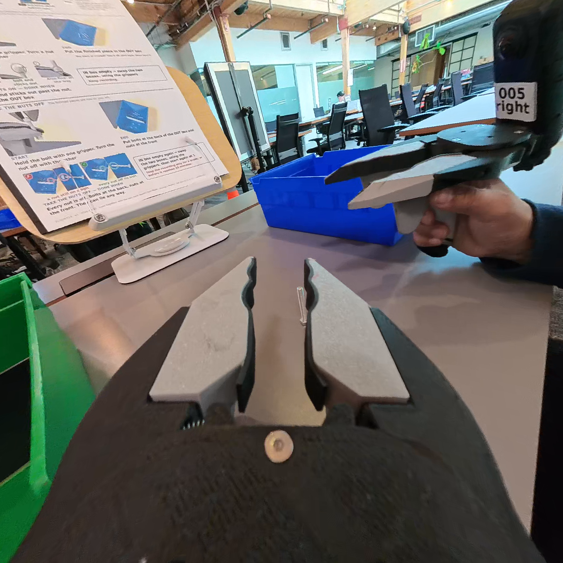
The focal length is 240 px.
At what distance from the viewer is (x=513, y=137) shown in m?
0.19

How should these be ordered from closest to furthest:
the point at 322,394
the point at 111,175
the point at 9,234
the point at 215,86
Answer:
the point at 322,394 → the point at 111,175 → the point at 215,86 → the point at 9,234

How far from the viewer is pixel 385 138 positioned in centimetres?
212.2

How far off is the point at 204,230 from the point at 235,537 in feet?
1.91

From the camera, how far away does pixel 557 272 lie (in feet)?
0.73

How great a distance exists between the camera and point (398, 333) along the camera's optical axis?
8.3 centimetres

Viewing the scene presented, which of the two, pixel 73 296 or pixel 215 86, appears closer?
pixel 73 296

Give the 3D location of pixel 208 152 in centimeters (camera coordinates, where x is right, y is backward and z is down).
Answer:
(-13.4, -43.5, -23.8)

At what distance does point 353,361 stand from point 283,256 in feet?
1.05

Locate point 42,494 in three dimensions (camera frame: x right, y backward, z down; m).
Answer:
(-0.075, -0.074, 0.066)

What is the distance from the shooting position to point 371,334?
0.08 m

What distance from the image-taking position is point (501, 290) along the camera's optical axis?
23.6 centimetres

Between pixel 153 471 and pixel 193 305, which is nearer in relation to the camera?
pixel 153 471

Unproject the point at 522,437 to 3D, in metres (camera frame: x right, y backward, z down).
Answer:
(0.142, -0.139, 0.092)

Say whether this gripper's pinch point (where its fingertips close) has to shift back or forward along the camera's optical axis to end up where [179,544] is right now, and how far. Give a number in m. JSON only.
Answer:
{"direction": "back", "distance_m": 0.115}

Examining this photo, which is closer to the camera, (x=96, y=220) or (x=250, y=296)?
(x=250, y=296)

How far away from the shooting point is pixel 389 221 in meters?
0.32

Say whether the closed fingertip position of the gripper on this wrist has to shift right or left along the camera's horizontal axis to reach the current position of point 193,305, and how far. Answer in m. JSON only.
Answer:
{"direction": "left", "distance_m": 0.035}

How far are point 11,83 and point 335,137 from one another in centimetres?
415.4

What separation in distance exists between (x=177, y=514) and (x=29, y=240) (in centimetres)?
436.0

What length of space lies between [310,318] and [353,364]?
0.078 ft

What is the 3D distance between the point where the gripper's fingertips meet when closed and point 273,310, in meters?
0.14

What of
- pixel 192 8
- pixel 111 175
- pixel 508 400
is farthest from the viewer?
pixel 192 8

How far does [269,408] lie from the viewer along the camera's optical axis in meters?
0.18

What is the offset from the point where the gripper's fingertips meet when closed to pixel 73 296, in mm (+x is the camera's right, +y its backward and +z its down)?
(-368, -265, 42)

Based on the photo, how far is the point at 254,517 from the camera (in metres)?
0.04

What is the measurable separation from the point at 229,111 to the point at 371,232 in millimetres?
833
